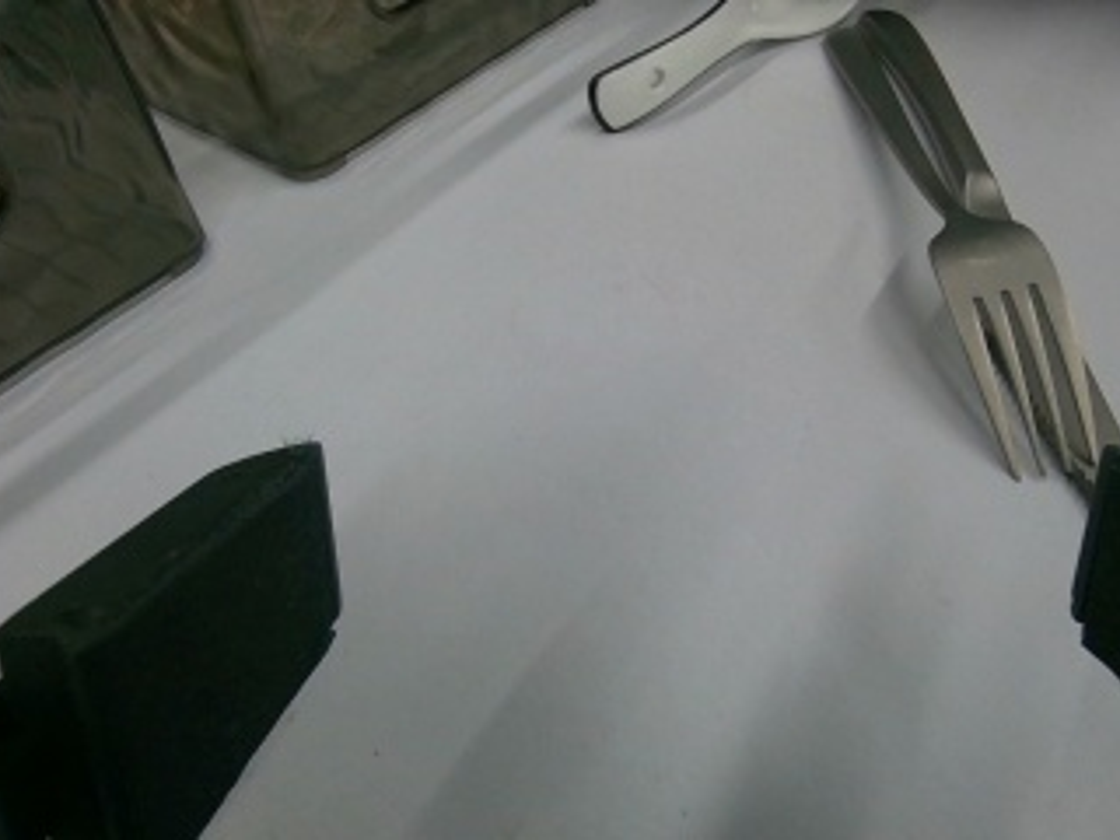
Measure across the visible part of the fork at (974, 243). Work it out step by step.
True size ≈ 2.0 cm
Opposite edges: (931, 262), (1018, 225)
Size in the image = √((1018 − 931)² + (262 − 225)²) = 95 px
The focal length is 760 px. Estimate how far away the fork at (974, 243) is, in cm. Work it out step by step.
Depth = focal length × true size / size in the image = 760 × 2.0 / 95 = 16.0 cm
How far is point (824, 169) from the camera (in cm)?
22.7
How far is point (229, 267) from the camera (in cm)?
18.7
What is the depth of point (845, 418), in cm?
16.9
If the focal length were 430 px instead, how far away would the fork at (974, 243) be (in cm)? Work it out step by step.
Depth = focal length × true size / size in the image = 430 × 2.0 / 95 = 9.1 cm
